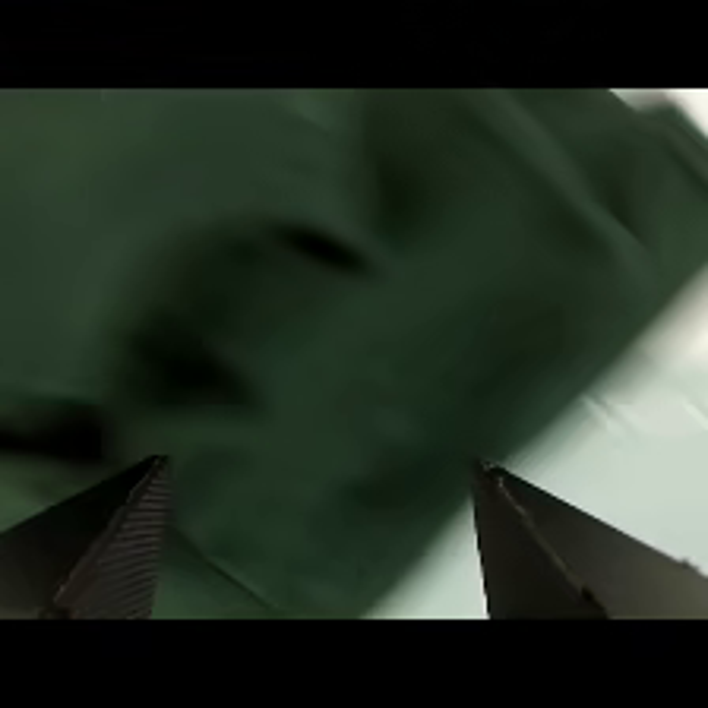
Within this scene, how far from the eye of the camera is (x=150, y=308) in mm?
276

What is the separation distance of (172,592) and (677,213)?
0.232m

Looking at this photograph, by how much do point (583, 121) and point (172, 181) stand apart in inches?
5.66

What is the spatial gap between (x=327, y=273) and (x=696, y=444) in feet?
0.502

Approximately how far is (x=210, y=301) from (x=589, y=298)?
5.39 inches

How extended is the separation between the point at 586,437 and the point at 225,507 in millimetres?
138

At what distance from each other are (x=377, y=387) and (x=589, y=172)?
0.348 feet

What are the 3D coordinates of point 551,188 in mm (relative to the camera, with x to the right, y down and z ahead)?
(77, -62, 265)

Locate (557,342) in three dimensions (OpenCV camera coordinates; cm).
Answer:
(8.3, -0.9, 27.7)

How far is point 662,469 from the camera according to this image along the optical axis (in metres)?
0.287

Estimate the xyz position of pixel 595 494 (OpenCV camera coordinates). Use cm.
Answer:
(10.1, 4.9, 28.9)

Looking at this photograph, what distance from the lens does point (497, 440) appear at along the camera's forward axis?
0.284 m

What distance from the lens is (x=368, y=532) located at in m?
0.290

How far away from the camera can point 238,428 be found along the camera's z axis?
0.927 feet

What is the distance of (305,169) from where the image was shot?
0.267 meters

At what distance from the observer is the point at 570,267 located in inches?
10.68

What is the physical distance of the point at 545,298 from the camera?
0.274 metres

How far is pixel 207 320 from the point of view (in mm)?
277
